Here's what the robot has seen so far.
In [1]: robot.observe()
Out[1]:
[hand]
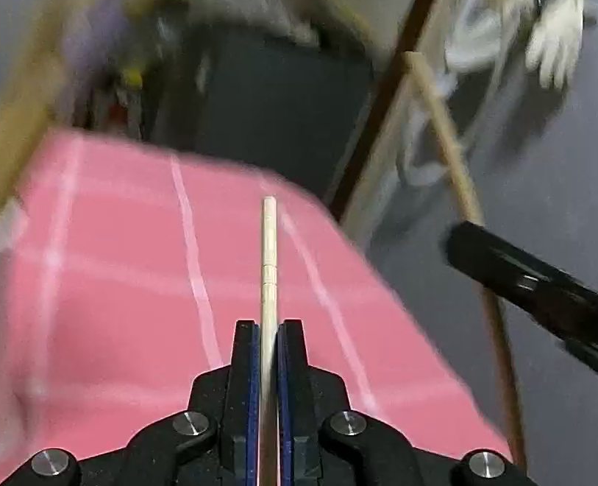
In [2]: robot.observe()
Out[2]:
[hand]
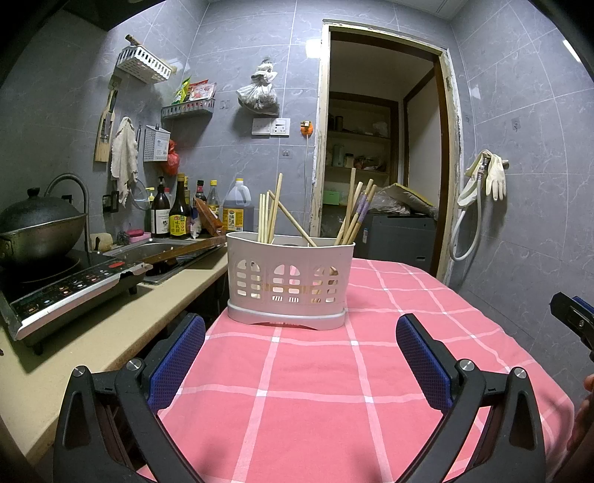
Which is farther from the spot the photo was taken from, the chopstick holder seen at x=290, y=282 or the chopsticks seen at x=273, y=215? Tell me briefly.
It would be the chopsticks.
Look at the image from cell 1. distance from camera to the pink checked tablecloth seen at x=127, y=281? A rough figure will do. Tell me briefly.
The camera is 29 cm from the pink checked tablecloth seen at x=127, y=281.
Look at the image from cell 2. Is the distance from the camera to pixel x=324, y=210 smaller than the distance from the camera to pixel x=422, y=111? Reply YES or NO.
NO
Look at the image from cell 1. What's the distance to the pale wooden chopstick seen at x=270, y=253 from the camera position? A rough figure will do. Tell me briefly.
Looks like 14 cm.
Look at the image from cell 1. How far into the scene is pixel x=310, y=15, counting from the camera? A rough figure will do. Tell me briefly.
121 cm or so.
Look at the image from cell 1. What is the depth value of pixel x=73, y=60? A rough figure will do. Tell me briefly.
That's 12 cm.
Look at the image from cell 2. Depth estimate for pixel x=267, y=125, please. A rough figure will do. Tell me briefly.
The depth is 91 cm.
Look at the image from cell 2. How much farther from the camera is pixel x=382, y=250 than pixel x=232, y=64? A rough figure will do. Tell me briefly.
It's 53 cm deeper.
